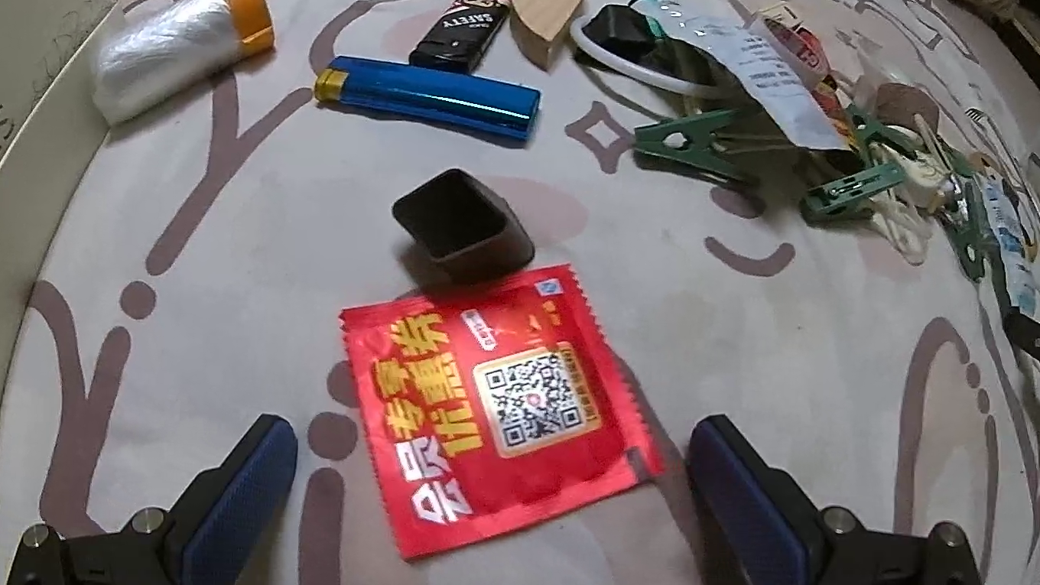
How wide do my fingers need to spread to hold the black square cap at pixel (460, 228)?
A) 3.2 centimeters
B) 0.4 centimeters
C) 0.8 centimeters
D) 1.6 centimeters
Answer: A
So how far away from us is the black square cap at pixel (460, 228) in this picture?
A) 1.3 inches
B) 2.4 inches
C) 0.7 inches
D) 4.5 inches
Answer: D
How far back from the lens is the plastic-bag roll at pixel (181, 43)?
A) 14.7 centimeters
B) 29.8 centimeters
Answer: A
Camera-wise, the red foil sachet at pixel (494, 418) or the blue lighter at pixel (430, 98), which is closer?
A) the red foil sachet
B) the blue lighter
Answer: A
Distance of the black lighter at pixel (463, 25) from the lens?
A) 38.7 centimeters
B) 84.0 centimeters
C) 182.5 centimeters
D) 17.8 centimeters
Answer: D
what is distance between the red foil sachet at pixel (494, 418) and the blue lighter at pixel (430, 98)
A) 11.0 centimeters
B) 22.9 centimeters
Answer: A
